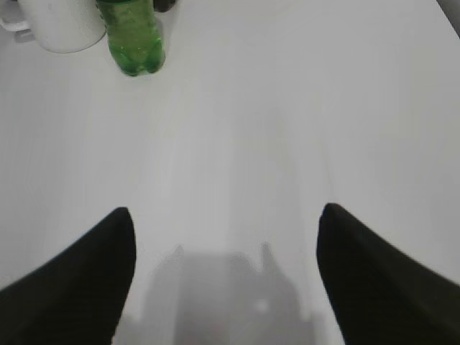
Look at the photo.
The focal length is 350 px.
Operator: Does the ray from the fingers go within 2 inches of the sprite at (133, 36)?
Robot: No.
Operator: How much further along its pointing direction must the tool tip go to reach the level of the sprite at (133, 36)?
Robot: Roughly 11.3 inches.
